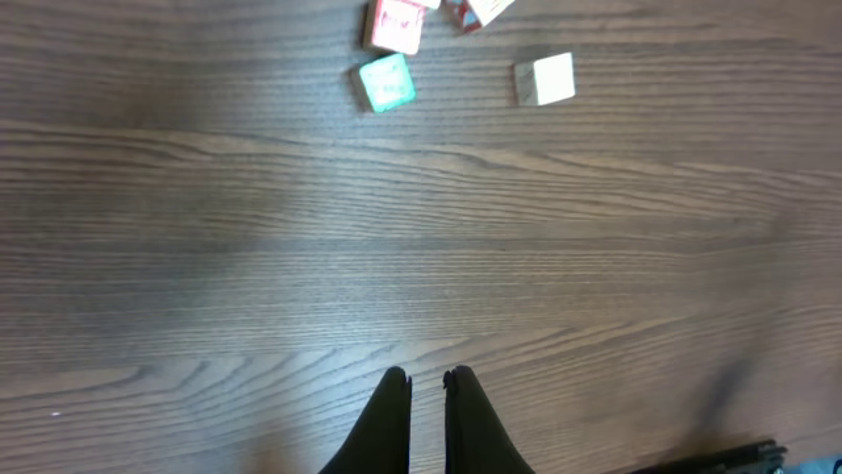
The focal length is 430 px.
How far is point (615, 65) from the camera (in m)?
0.347
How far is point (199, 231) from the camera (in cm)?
28.3
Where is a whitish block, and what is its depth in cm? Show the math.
Location: (545, 79)
Opposite edges: (517, 86), (572, 75)
Apparent span = √((572 − 517)² + (86 − 75)²) = 56 px
True span ≈ 3.9 cm
Depth = focal length × true span / apparent span = 430 × 3.9 / 56 = 29.9 cm
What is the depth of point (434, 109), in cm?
31.0
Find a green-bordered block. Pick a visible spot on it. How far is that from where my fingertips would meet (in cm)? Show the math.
Where the fingertips would meet: pixel (418, 389), depth ≈ 9.5 cm
Green-bordered block: pixel (384, 80), depth ≈ 26.4 cm
Ahead = object depth − fingertip depth = 26.4 − 9.5 = 16.9 cm
Right of the fingertips ≈ -2.2 cm
Down from the fingertips ≈ -13.1 cm
Total distance = √(ahead² + right² + down²) = √(16.9² + (-2.2)² + (-13.1)²) = 21.5 cm
